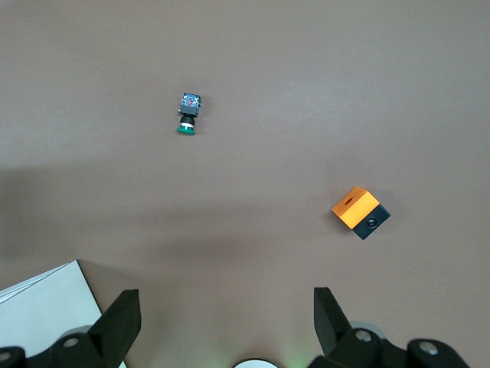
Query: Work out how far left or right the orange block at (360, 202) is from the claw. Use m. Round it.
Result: The side-to-side move that centers the gripper on the orange block at (360, 202) is 0.23 metres right.
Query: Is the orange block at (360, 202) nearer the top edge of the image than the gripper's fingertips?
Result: Yes.
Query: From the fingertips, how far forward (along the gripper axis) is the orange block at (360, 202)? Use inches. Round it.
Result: In the gripper's forward direction, the gap from the tips to the orange block at (360, 202) measures 15 inches.
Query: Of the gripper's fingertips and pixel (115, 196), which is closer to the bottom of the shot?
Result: The gripper's fingertips are nearer the bottom of the shot than pixel (115, 196).
